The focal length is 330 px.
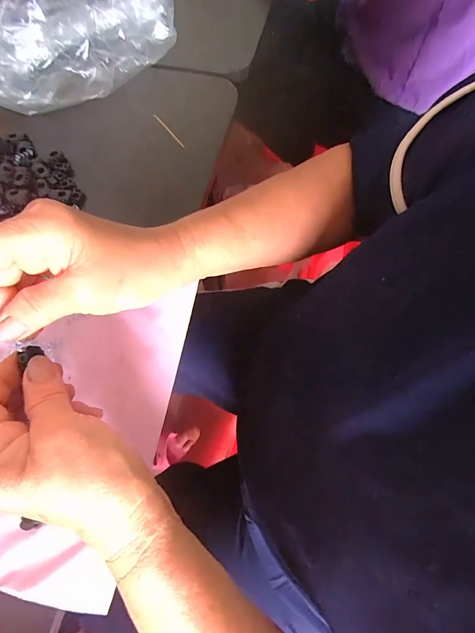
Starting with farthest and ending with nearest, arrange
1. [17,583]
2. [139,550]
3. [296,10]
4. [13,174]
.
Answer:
1. [296,10]
2. [13,174]
3. [17,583]
4. [139,550]

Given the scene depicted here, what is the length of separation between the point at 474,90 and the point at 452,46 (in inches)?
15.21

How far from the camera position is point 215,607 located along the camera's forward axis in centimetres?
18.4

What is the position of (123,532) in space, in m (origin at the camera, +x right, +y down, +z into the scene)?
(-0.061, 0.115, 0.176)

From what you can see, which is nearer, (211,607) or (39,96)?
(211,607)

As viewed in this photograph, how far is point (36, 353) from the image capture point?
211 millimetres

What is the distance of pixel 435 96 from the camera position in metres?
0.556

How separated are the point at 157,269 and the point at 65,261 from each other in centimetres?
5.2

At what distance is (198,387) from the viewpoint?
1.595 feet

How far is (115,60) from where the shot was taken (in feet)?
1.190

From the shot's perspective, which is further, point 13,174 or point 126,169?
point 126,169

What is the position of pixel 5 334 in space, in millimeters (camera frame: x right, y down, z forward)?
(-138, 10, 191)

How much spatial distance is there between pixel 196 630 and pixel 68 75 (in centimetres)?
48.6

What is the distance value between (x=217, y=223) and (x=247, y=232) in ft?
0.088

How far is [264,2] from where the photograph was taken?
0.496 metres

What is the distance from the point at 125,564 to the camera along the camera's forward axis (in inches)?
6.86

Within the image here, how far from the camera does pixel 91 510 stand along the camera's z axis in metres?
0.171

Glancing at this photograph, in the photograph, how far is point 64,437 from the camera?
0.168 metres

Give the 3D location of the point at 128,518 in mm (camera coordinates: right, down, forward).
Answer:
(-59, 109, 178)

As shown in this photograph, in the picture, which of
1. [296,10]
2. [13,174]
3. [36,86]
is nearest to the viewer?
[13,174]

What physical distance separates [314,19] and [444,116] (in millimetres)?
434

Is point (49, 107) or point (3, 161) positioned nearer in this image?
point (3, 161)

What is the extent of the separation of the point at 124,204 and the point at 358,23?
1.565 ft
